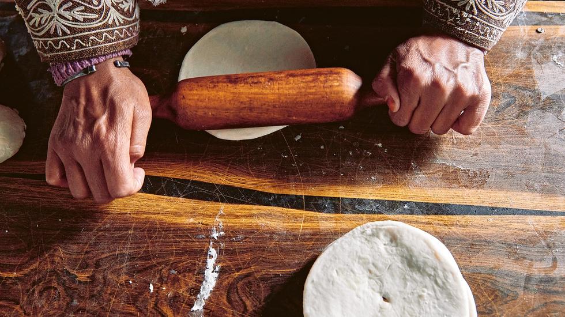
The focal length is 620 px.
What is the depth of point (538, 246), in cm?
57.6
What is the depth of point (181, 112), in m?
0.581
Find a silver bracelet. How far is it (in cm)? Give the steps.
Position in the image: (94, 70)
Endpoints: (61, 84), (128, 61)
Apparent size = √((128 - 61)² + (84 - 61)²) = 71 px
True size ≈ 6.6 cm
Distance from the camera = focal length · true size / apparent size = 620 · 6.6 / 71 = 57.6 cm
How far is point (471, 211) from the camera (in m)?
0.588
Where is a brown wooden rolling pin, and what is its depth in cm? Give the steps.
Position in the image: (266, 99)
Endpoints: (151, 106), (381, 99)
Apparent size = √((381 - 151)² + (106 - 99)²) = 230 px
True size ≈ 21.5 cm
Distance from the camera = focal length · true size / apparent size = 620 · 21.5 / 230 = 58.0 cm
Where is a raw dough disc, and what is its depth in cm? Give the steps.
Position in the image: (247, 58)
Endpoints: (179, 80), (303, 38)
Apparent size = √((303 - 179)² + (80 - 38)²) = 131 px
True size ≈ 13.9 cm
Distance from the camera = focal length · true size / apparent size = 620 · 13.9 / 131 = 65.8 cm
